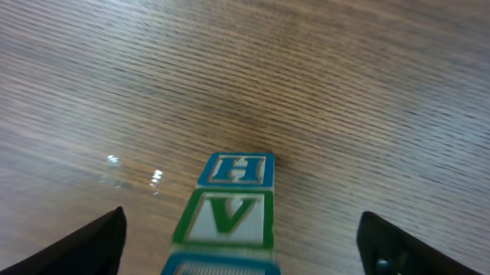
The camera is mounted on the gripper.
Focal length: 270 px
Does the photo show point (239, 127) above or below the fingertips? above
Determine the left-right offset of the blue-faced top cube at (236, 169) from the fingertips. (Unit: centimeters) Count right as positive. -0.2
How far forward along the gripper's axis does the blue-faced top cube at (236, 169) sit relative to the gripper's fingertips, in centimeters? 2.2
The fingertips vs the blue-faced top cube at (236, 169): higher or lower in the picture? lower
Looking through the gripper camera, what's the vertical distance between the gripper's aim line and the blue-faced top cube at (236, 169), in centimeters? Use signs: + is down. -0.9
